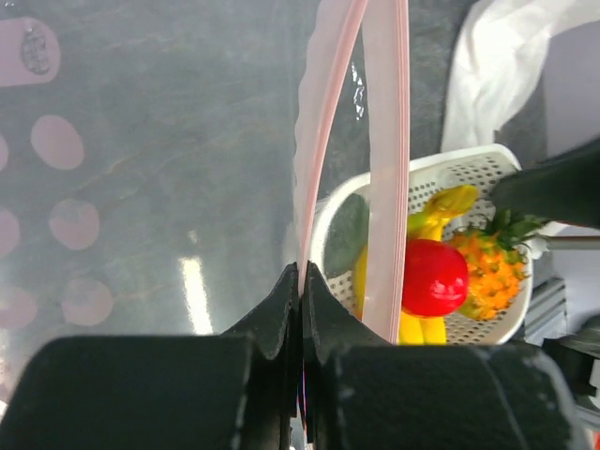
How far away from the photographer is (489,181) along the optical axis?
447 mm

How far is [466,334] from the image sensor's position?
0.453m

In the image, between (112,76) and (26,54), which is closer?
(26,54)

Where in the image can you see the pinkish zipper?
[323,112]

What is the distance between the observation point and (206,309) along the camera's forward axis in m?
0.316

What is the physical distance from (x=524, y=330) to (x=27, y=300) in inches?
29.15

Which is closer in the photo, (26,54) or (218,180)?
(26,54)

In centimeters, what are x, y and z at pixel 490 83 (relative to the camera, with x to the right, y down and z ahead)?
(27.8, -21.4, 54.6)

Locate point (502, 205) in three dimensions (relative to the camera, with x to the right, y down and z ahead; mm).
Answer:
(98, -10, 181)

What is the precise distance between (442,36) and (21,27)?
19.03 inches

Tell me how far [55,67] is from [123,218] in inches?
4.41

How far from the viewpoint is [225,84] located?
0.322m

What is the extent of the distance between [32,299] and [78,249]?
0.042 metres

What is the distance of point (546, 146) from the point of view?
0.708 m

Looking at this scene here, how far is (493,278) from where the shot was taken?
1.345 ft

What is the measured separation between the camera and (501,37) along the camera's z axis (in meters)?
0.534

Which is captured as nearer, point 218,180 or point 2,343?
point 2,343

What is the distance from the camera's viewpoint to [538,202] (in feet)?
0.583
